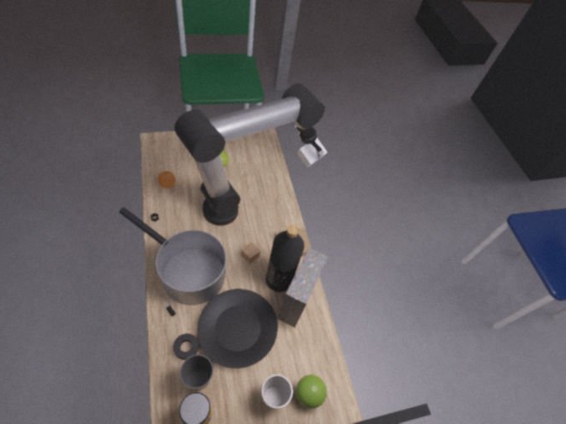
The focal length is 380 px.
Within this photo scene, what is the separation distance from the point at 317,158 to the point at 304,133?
138mm

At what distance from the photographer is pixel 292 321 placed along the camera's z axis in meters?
1.124

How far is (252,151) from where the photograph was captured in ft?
5.033

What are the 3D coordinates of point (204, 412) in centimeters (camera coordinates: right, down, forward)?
(-18.6, 47.4, 90.2)

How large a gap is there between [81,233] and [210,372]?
1.343m

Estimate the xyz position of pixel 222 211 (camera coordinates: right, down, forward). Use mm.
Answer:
(-198, -2, 1259)

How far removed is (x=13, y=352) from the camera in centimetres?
164.1

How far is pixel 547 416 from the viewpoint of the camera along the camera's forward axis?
1.766 metres

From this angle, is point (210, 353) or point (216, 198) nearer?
point (210, 353)

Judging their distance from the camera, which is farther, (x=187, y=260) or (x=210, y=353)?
(x=187, y=260)

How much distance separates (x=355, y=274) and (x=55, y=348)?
57.58 inches

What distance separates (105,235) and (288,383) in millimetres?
1424

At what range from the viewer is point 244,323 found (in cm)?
113.8

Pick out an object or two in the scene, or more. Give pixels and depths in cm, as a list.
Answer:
- block (250,252): 122.9 cm
- box (310,153): 138.6 cm
- pot (187,263): 122.3 cm

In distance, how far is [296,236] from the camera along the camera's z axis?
3.269 feet

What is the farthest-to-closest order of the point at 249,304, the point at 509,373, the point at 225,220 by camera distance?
the point at 509,373 → the point at 225,220 → the point at 249,304

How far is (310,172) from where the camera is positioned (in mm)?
2425

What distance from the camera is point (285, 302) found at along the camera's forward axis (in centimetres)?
103.9
